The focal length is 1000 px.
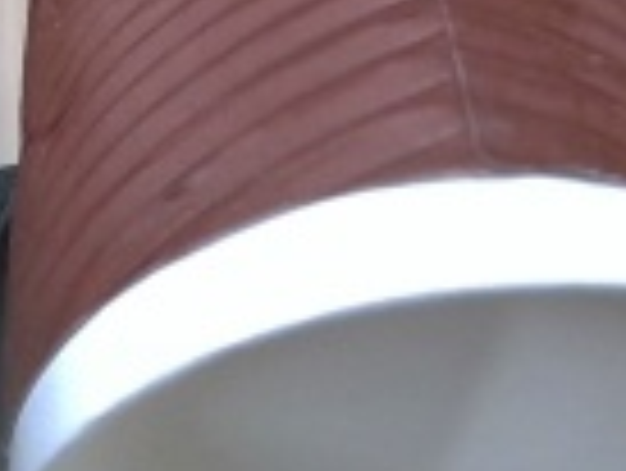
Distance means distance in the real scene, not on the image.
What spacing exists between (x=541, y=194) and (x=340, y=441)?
21mm

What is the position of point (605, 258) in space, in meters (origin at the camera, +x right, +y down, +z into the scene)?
(0.016, 0.001, 0.054)

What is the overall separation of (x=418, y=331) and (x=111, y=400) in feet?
0.058

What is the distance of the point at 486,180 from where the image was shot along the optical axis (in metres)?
0.055

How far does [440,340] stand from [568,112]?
16 millimetres

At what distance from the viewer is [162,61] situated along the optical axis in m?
0.068

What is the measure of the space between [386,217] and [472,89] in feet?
0.034

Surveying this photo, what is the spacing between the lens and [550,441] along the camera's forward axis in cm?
6.7

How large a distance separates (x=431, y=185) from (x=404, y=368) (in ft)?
0.038

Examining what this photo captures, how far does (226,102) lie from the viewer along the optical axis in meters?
0.062

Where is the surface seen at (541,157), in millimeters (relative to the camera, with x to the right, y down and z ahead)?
(13, -4, 56)

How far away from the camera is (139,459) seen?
6.2 cm

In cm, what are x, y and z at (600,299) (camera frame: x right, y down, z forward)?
(1.6, 0.3, 5.5)

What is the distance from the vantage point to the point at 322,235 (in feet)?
0.179

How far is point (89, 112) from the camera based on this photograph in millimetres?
70

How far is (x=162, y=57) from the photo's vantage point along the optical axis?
6.8 centimetres

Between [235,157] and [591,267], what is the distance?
0.84 inches

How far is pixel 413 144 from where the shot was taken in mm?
56
